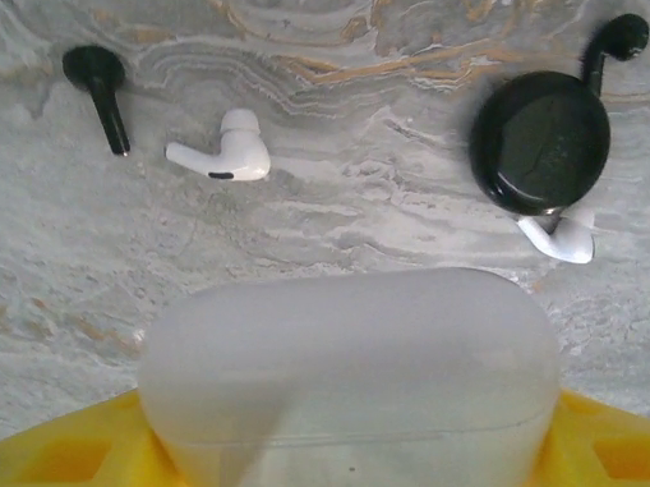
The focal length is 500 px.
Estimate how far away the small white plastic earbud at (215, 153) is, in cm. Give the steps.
Actual size ≈ 2.7 cm
Edge pixels: (181, 165), (261, 139)
Size in the image = √((261 − 181)² + (165 − 139)²) = 84 px
Depth = focal length × actual size / size in the image = 500 × 2.7 / 84 = 16.1 cm
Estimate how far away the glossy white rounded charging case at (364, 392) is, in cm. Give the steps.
Actual size ≈ 5.6 cm
Edge pixels: (142, 403), (556, 384)
Size in the image = √((556 − 142)² + (403 − 384)²) = 414 px
Depth = focal length × actual size / size in the image = 500 × 5.6 / 414 = 6.8 cm
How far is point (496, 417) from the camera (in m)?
0.064
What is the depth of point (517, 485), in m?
0.074
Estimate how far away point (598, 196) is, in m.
0.194
